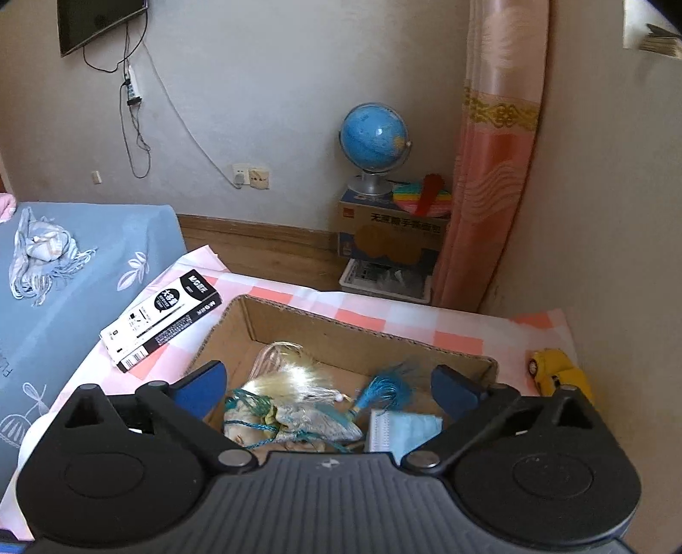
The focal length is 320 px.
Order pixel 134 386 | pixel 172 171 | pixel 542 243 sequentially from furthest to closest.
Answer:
pixel 172 171
pixel 542 243
pixel 134 386

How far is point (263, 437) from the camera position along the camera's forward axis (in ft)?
0.656

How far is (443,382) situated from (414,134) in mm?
1019

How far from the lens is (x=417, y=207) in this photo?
0.904 m

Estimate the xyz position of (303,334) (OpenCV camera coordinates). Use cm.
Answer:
(-3.3, 5.0, 27.5)

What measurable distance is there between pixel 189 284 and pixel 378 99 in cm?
87.2

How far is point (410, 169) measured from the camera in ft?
3.473

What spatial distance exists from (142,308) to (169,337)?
0.057 m

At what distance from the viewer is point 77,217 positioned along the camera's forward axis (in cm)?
72.4

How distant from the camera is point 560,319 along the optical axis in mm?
353

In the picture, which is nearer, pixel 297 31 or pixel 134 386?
pixel 134 386

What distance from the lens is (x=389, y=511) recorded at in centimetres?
4.0

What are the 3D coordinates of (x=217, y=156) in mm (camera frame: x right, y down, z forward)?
(-511, -513, 1202)

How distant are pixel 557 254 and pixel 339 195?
89.2 cm

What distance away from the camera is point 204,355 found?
0.232 meters

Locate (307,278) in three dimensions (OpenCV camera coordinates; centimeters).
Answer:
(-12.8, 0.5, 123.3)

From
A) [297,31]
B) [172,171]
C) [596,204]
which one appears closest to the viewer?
[596,204]

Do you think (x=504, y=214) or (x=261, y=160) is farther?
(x=261, y=160)

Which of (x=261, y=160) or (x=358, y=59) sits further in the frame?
(x=261, y=160)

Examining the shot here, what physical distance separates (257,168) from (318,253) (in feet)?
1.436

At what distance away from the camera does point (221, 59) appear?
3.014 feet

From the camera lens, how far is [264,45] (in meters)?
0.863

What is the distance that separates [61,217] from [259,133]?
0.789m
